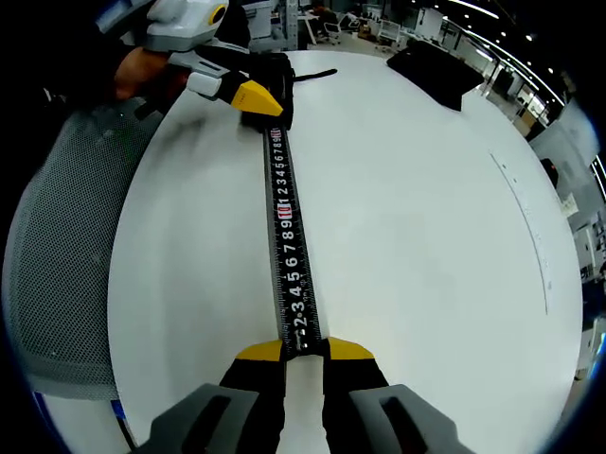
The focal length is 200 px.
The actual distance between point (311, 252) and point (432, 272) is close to ten centimetres.
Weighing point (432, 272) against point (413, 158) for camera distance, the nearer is point (432, 272).
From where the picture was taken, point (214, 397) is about five centimetres away.
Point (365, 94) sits twenty-three centimetres from the camera.
